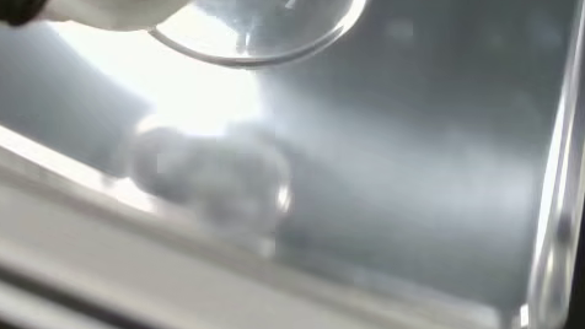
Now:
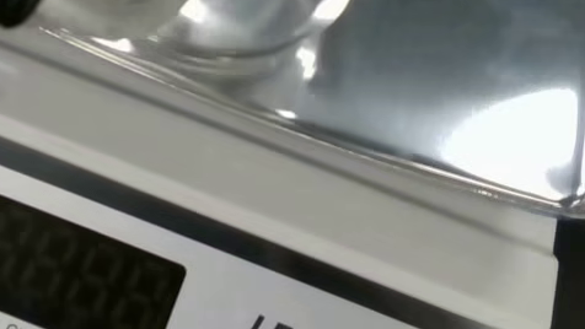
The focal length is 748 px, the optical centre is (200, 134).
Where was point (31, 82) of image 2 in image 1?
[22, 207]
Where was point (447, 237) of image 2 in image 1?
out of view
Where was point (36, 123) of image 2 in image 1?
[24, 245]
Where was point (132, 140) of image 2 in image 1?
[110, 260]
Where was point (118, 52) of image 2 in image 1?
[102, 178]
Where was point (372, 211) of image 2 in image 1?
out of view
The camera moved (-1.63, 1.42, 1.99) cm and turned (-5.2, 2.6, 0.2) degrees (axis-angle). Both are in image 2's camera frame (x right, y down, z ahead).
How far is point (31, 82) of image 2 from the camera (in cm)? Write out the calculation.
Same point in image 1: (22, 207)
Lens distortion: small
Corrected for the turn = (22, 207) rotated by (5.2, -2.6, -0.2) degrees = (-13, 140)
Disparity in y = 140 - 82 = 58 px
Pixels from centre = 140 - 134 = 6 px
Depth = (focal length * move down - pixels from centre * move ahead) / disparity = (748 * 1.42 - 6 * 1.99) / 58 = (1062.16 - 11.94) / 58 = 1050.22 / 58 = 18.1 cm
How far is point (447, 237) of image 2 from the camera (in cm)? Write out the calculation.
Same point in image 1: out of view, so can't triangulate
Depth ~ 18.1 cm
